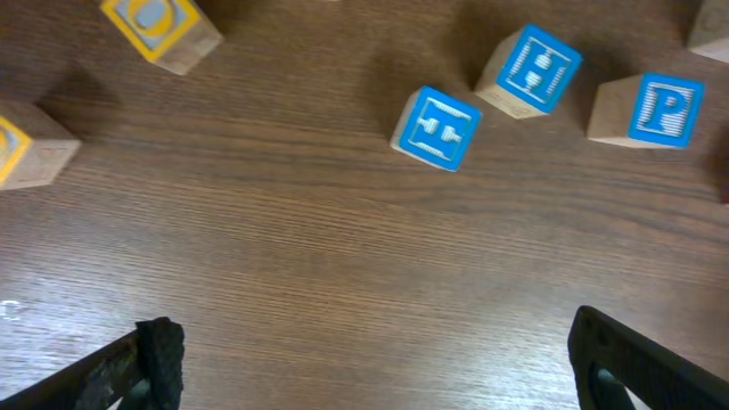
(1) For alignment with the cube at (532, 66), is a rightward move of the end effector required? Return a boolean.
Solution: true
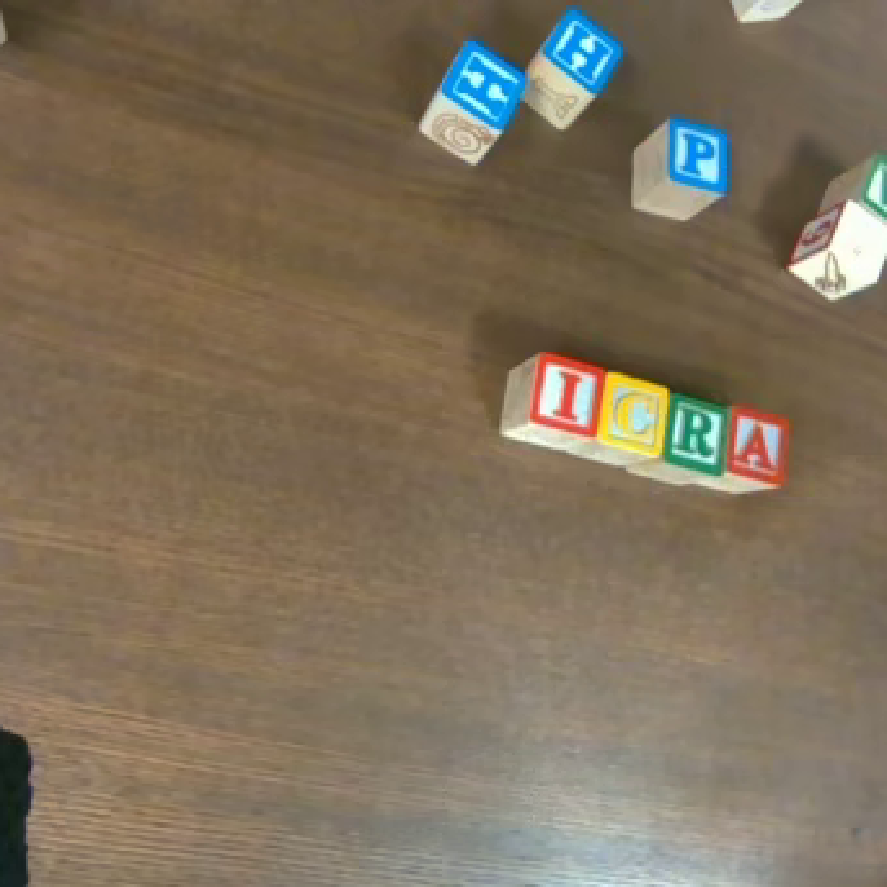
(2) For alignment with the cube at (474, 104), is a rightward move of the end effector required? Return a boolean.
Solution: true
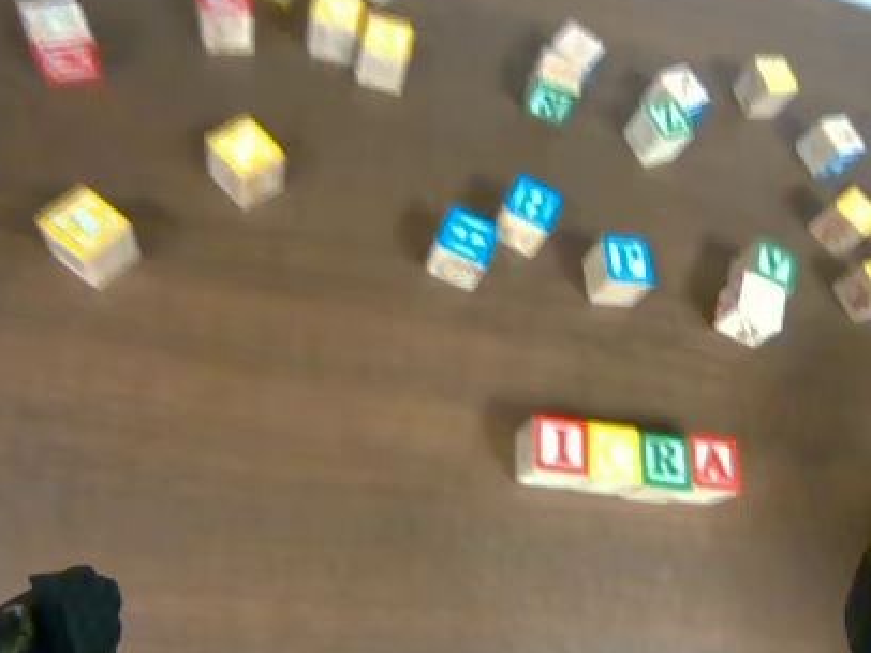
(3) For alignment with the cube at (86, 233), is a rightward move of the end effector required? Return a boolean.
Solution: false
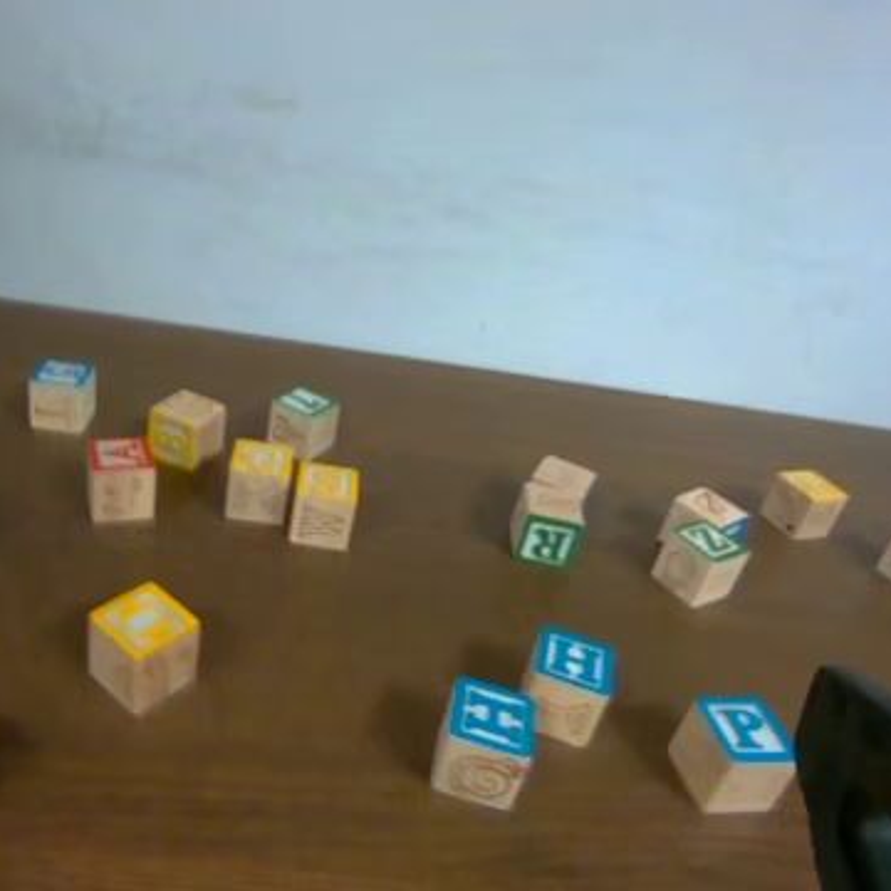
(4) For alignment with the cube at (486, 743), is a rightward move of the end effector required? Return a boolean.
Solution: true
